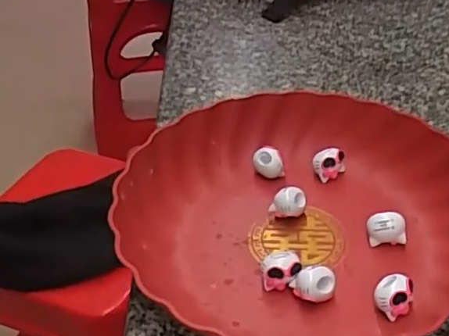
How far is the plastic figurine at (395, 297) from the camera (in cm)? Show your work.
Endpoints: (393, 273), (393, 322)
Real size ~ 3.0 cm
Apparent size = 322 - 273 = 49 px
Focal length ~ 560 px
Depth = focal length * real size / apparent size = 560 * 3.0 / 49 = 34.3 cm
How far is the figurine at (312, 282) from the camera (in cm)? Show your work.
Endpoints: (288, 284), (335, 284)
Real size ~ 2.9 cm
Apparent size = 335 - 288 = 47 px
Depth = focal length * real size / apparent size = 560 * 2.9 / 47 = 34.6 cm
